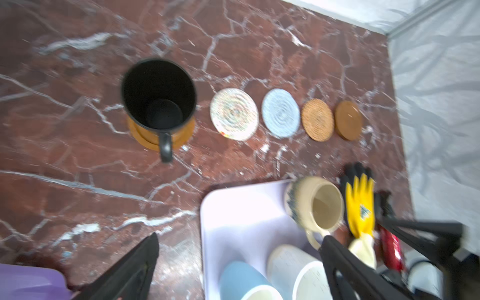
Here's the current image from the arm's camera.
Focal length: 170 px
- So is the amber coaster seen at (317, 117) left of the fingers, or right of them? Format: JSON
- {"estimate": "right"}
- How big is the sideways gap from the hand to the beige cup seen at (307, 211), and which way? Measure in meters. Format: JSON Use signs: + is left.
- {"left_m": -0.123}
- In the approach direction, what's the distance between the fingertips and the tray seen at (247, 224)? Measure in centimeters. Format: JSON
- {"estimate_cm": 18.3}
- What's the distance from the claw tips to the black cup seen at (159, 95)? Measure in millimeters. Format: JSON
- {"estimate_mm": 270}
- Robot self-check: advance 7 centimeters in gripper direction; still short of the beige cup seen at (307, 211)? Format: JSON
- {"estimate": true}
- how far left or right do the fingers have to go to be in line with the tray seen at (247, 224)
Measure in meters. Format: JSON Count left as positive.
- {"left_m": -0.020}
